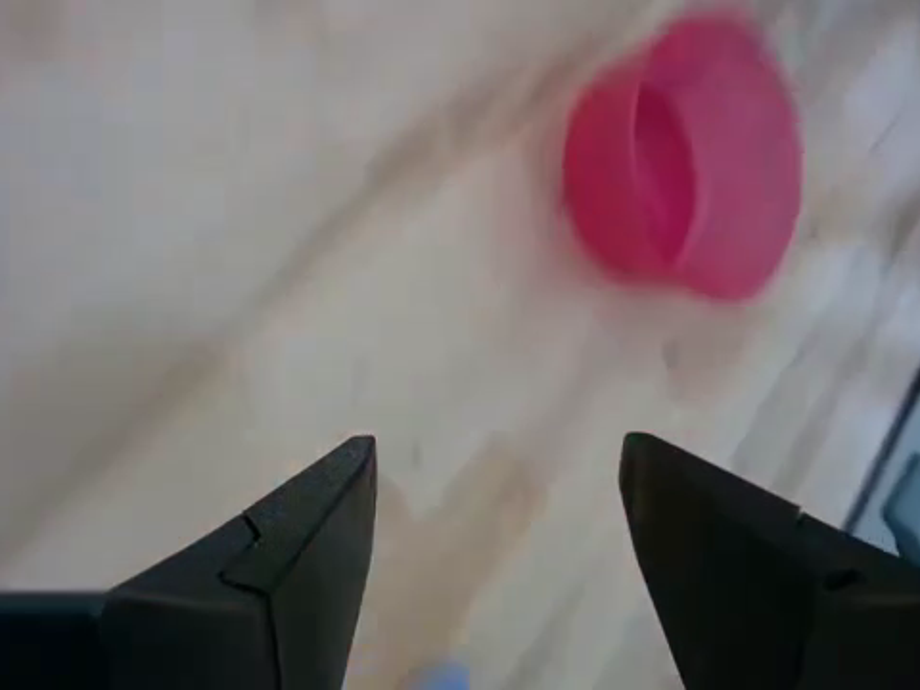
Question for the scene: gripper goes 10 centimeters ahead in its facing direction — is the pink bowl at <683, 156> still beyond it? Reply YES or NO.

YES

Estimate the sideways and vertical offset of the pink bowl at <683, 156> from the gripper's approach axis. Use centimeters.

It's 10.7 centimeters right and 4.2 centimeters up.

